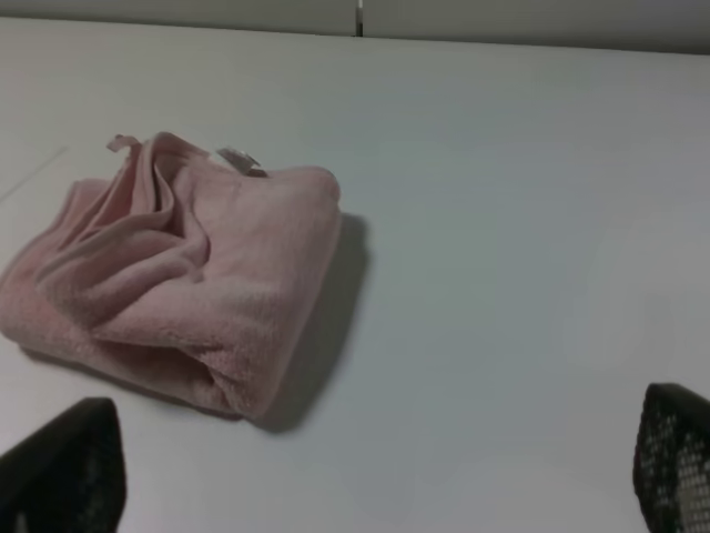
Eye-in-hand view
**Question:** is the camera less than 90 cm away from the spot at column 231, row 395
Write 1 for yes and 0 for no.
**Answer:** 1

**Question:** How much distance lies between the spot at column 384, row 501 and the spot at column 190, row 39, point to point in centimeters? Round it.
**Answer:** 50 cm

**Question:** Length of the straight line joining the spot at column 231, row 395 and the spot at column 590, row 36 in centimeters? Round it.
**Answer:** 49 cm

**Question:** farther from camera: the spot at column 357, row 34 or the spot at column 384, row 501?
**Answer:** The spot at column 357, row 34

**Question:** Check: the spot at column 190, row 39 nearer than 100 cm to camera? Write 1 for yes and 0 for no.
**Answer:** 1

**Question:** Find the distance between the spot at column 590, row 36 and the camera. Measure in centimeters. Round it.
**Answer:** 65 cm

**Question:** From the camera, how far is the spot at column 256, row 423 in centimeters? Round it.
**Answer:** 40 cm

**Question:** Is it more than 30 cm from the camera to the spot at column 394, row 134? Write 1 for yes and 0 for no.
**Answer:** 1

